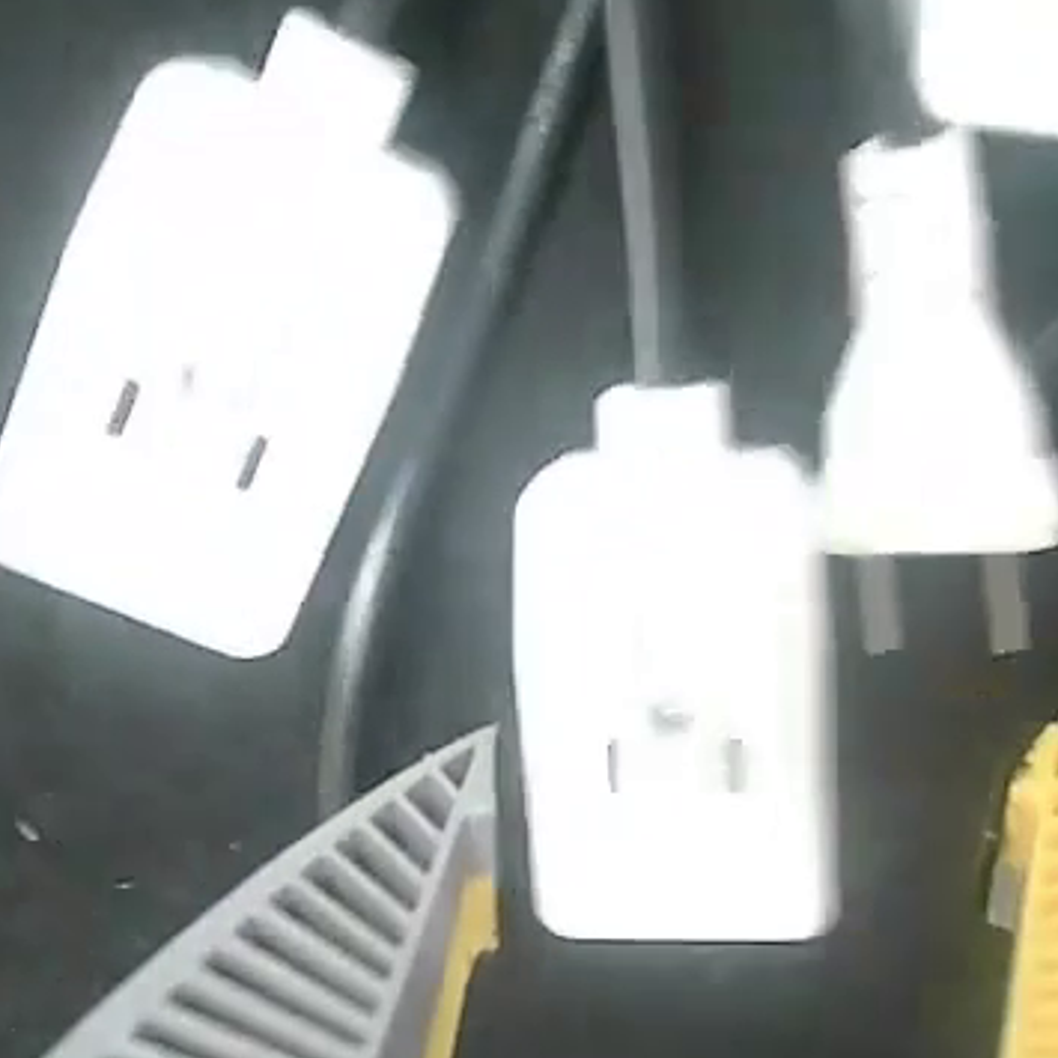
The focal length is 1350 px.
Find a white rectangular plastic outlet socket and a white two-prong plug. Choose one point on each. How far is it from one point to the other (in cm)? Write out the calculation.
White rectangular plastic outlet socket: pixel (672, 630), depth ≈ 12.8 cm
White two-prong plug: pixel (937, 424), depth ≈ 12.1 cm
Offset in the image plane ≈ 3.0 cm
Depth offset = 12.8 - 12.1 = 0.7 cm
Total distance = sqrt(offset in the image plane^2 + depth offset^2) = sqrt(3.0^2 + 0.7^2) = 3.1 cm
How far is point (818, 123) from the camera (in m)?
0.127
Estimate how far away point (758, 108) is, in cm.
12.6
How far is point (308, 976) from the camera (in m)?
0.096
